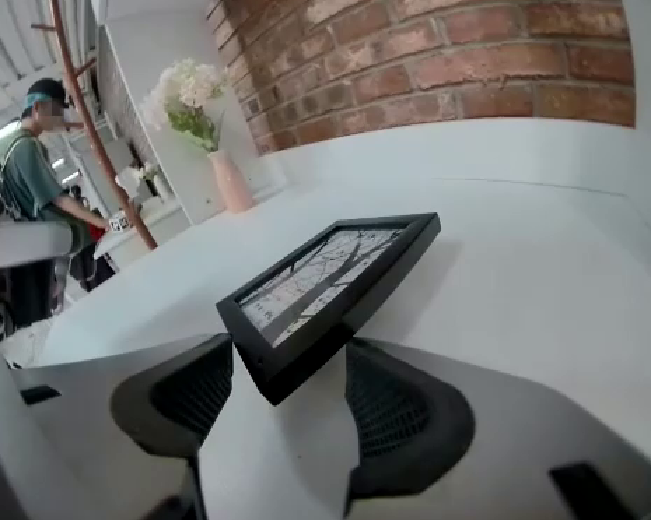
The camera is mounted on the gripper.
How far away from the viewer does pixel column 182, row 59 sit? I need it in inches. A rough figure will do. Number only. 10
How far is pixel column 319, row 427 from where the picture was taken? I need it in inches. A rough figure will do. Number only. 4
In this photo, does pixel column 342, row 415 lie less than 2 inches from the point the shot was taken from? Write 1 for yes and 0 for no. 0
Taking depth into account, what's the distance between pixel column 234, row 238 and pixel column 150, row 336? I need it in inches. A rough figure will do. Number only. 7
